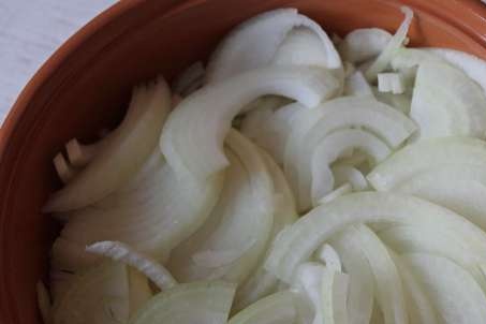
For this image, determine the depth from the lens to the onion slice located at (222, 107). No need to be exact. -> Depth: 33 cm.
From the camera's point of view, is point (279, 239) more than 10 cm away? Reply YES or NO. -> YES
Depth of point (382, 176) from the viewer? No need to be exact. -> 33 cm, roughly.
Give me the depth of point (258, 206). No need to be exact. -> That's 32 cm.
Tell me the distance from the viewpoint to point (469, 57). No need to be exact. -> It's roughly 34 cm from the lens.
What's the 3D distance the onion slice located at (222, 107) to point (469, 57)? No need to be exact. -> ~7 cm
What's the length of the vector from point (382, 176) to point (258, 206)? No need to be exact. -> About 4 cm apart.
